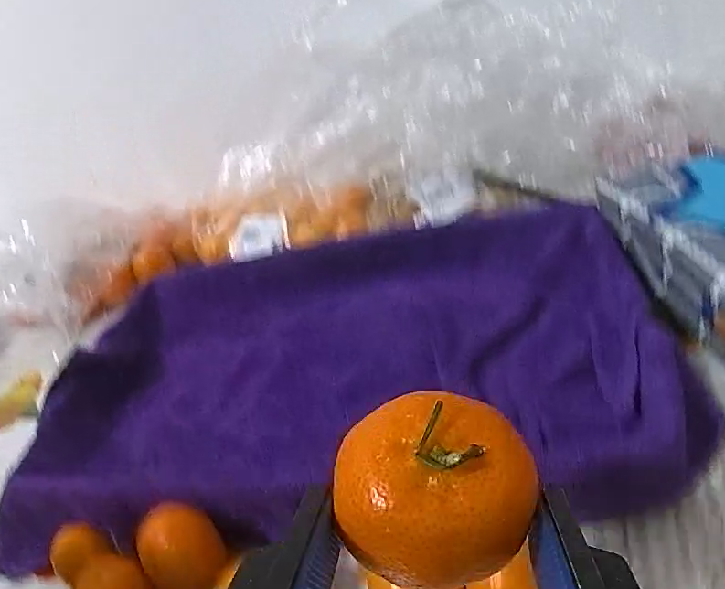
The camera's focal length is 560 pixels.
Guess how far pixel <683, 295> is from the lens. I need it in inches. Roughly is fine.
10
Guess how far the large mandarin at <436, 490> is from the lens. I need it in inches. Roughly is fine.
4
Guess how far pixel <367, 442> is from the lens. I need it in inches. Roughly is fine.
4
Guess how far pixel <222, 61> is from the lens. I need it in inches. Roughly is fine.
20
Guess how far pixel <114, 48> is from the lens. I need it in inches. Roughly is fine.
20
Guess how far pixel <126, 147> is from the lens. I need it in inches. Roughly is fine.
22
